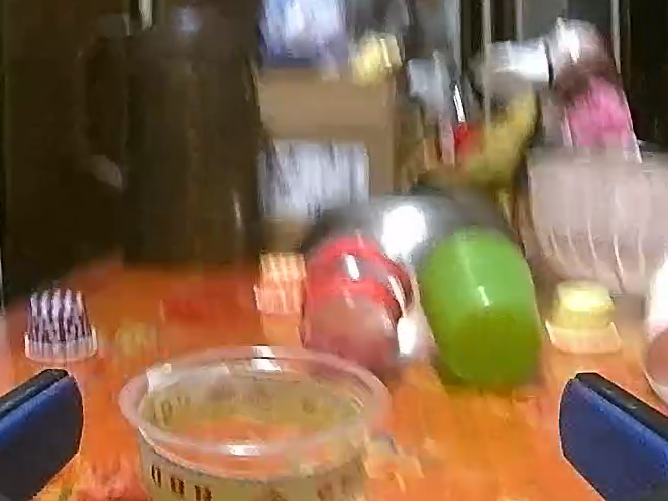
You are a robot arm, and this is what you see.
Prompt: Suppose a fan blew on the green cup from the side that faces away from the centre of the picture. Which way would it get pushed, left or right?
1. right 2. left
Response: 2

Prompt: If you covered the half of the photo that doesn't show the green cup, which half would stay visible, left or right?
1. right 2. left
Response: 1

